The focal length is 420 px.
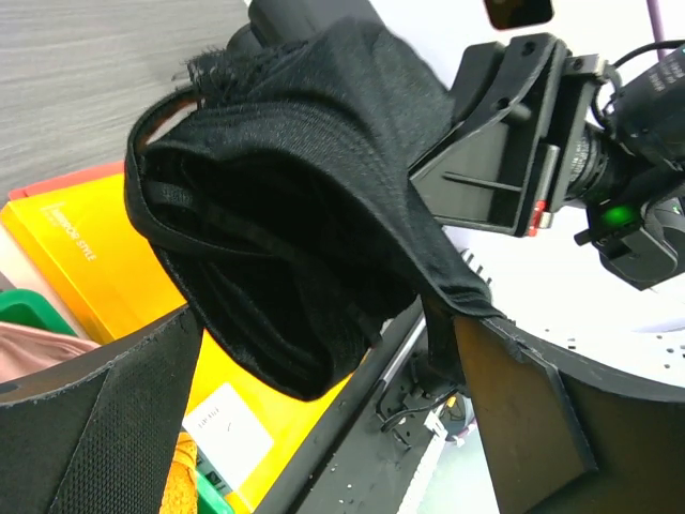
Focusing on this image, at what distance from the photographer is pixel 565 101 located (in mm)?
220

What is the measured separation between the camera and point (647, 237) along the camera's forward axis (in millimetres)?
276

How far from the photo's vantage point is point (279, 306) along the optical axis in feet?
0.441

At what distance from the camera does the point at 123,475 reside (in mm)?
92

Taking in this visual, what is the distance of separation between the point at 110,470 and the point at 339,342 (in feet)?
0.241

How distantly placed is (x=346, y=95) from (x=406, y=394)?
0.509 metres

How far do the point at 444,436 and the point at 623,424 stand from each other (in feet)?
1.857

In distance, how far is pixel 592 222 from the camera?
301mm

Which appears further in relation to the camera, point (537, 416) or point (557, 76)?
point (557, 76)

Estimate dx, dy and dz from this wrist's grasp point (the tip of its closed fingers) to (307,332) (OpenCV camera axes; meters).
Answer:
(-0.008, 0.006, -0.010)

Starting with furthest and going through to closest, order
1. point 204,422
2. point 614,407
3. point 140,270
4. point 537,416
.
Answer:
point 140,270
point 204,422
point 537,416
point 614,407

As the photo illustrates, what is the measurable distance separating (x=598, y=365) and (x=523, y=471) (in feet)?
0.103

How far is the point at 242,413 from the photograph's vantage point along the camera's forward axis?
14.47 inches

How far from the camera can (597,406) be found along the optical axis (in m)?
0.071

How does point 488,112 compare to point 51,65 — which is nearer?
point 488,112

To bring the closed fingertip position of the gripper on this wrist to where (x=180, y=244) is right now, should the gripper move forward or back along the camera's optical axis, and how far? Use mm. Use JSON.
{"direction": "back", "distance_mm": 36}

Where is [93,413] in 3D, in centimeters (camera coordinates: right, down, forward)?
(-4.9, 3.0, 8.1)

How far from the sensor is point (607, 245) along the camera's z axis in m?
0.294

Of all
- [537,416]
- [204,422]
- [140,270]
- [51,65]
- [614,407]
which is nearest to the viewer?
[614,407]

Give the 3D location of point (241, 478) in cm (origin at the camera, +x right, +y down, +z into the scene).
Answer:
(-8.4, 17.9, 34.1)

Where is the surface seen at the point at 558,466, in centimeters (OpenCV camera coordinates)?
(4.3, 4.2, 8.4)

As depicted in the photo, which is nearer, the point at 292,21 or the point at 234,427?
the point at 234,427

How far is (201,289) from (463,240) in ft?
2.453

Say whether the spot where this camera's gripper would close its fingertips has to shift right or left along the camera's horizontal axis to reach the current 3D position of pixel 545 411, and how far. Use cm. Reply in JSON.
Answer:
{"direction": "right", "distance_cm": 4.6}

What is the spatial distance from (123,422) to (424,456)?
1.713 feet

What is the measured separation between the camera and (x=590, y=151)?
24.8cm

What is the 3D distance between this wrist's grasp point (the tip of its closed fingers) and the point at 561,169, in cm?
15.2
